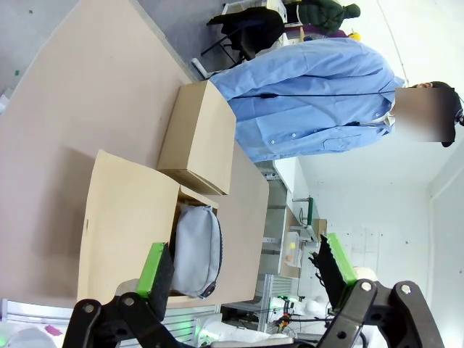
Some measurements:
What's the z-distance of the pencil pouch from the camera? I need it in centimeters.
58.0
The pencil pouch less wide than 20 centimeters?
yes
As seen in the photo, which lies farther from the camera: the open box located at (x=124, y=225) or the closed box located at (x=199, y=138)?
closed box
